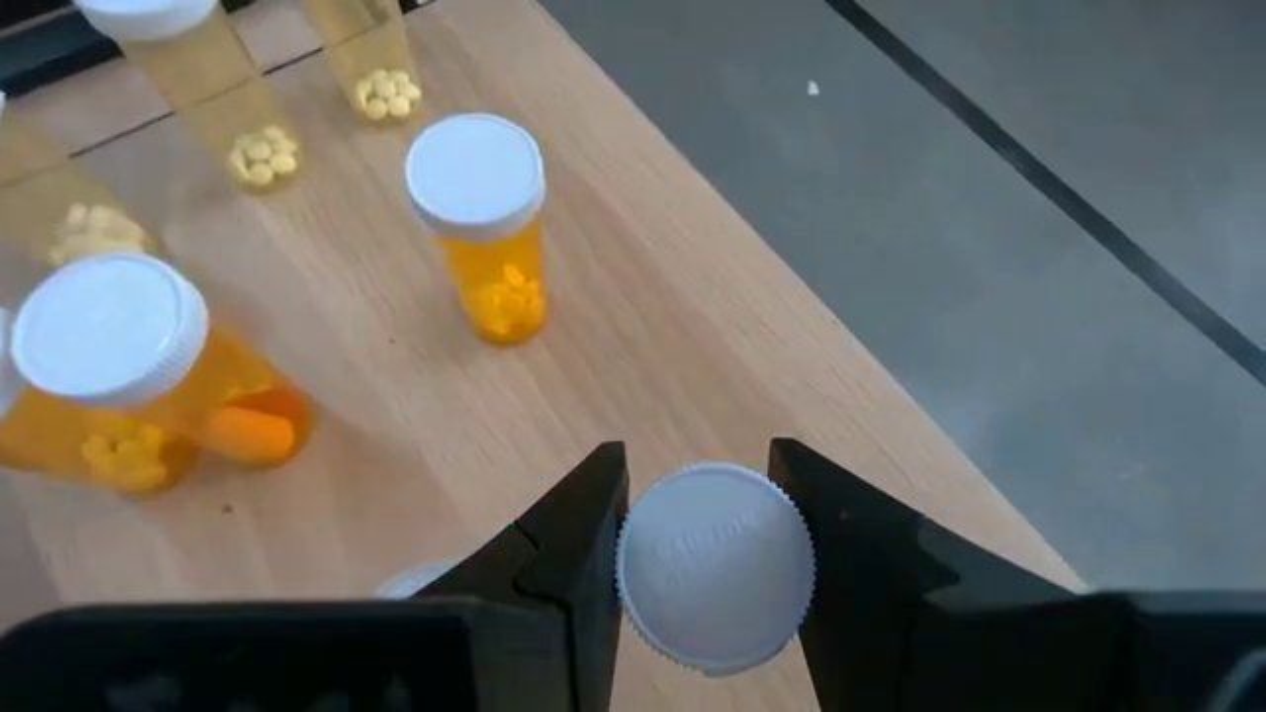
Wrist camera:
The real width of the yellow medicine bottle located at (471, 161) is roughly 2 cm.
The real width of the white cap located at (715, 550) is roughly 2 cm.
